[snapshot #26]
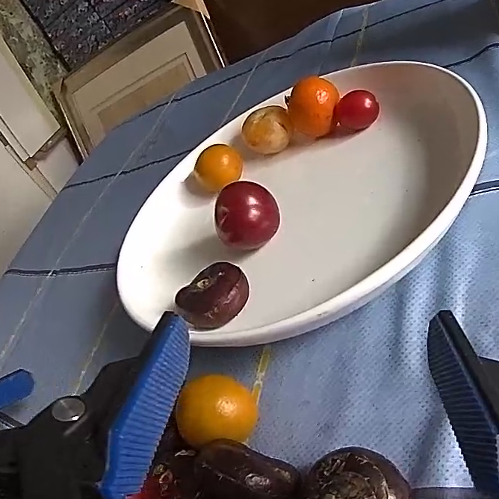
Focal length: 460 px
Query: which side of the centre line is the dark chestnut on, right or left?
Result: right
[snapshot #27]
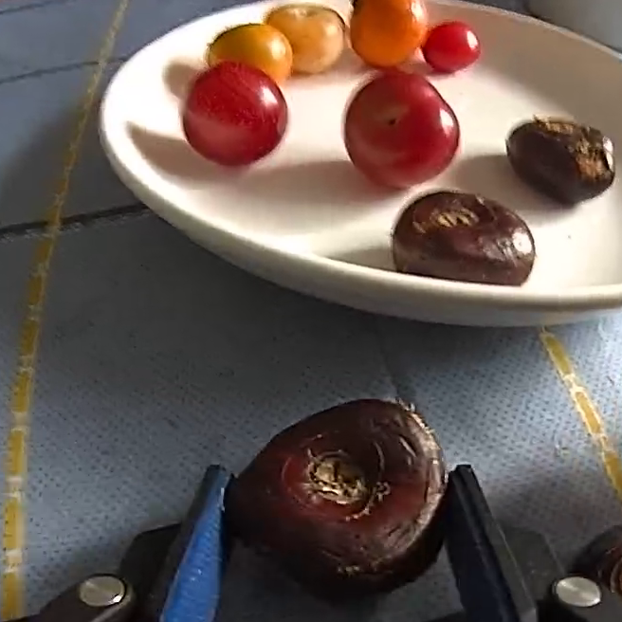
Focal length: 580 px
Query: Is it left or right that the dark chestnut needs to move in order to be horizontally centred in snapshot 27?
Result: left
